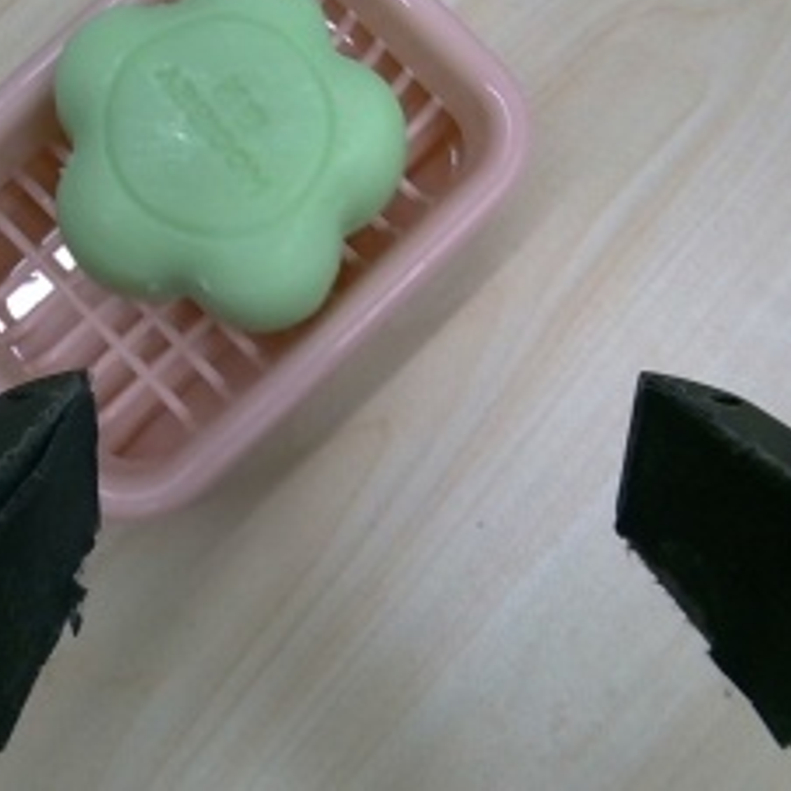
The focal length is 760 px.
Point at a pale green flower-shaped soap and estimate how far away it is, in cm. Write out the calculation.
Location: (239, 141)
Edges: (76, 153), (405, 144)
Size in pixels = sqrt((405 - 76)^2 + (153 - 144)^2) = 329 px
True size: about 5.8 cm
Depth = focal length * true size / size in pixels = 760 * 5.8 / 329 = 13.4 cm
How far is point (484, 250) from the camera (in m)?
0.181
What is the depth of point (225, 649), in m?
0.175
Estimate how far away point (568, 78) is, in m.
0.185
